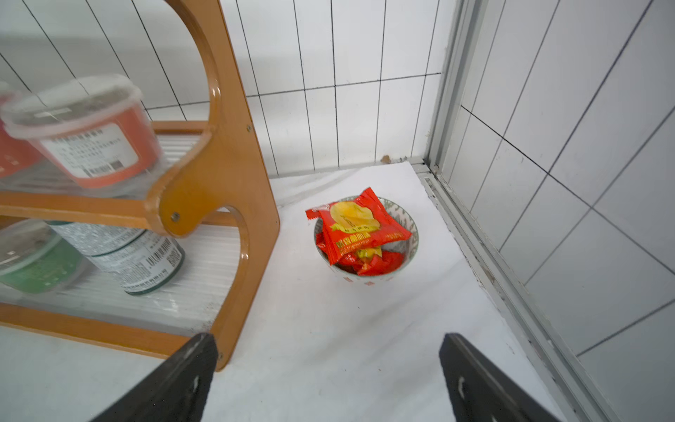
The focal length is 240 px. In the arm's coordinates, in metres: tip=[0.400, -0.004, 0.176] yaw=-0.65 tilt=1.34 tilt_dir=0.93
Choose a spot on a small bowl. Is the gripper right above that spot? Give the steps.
Small bowl: at (404, 247)
Where the gripper would land: below the picture
Gap right in the picture ≈ 0.079 m
Gap up in the picture ≈ 0.149 m
Picture right, in the arm's axes = (cos(yaw), sin(yaw)) = (cos(-0.65), sin(-0.65)) = (0.796, -0.605)
Picture up, in the arm's axes = (-sin(yaw), cos(yaw)) = (0.605, 0.796)
Move = gap right × picture right + gap up × picture up = 0.079 × (0.796, -0.605) + 0.149 × (0.605, 0.796) = (0.153, 0.071) m
Goal = tip + move = (0.400, -0.004) + (0.153, 0.071) = (0.553, 0.067) m
Length of the move = √(0.153² + 0.071²) = 0.169 m
Lined up (within 0.02 m)? 0.169 ≥ 0.02, so no
